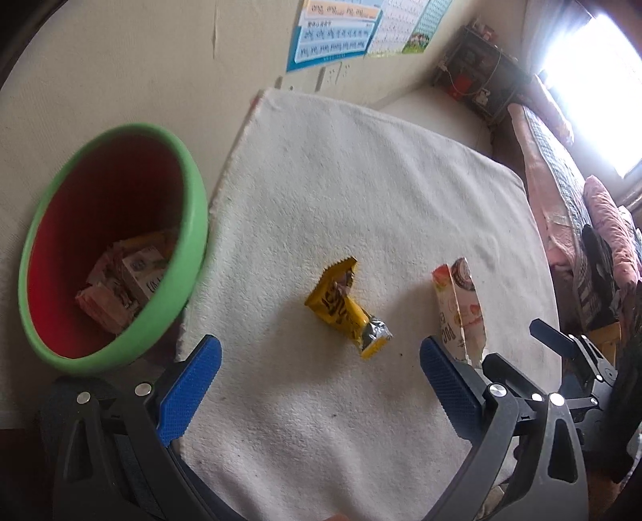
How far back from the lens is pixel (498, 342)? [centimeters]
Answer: Roughly 22.7 centimeters.
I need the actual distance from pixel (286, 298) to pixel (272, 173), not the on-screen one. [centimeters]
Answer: About 12.9 centimeters.
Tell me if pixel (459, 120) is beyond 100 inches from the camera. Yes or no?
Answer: No
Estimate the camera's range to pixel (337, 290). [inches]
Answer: I'd say 7.3 inches.
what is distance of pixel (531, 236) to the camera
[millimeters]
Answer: Looks like 332 millimeters.
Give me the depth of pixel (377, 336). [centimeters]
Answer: 18.0 centimeters, roughly.
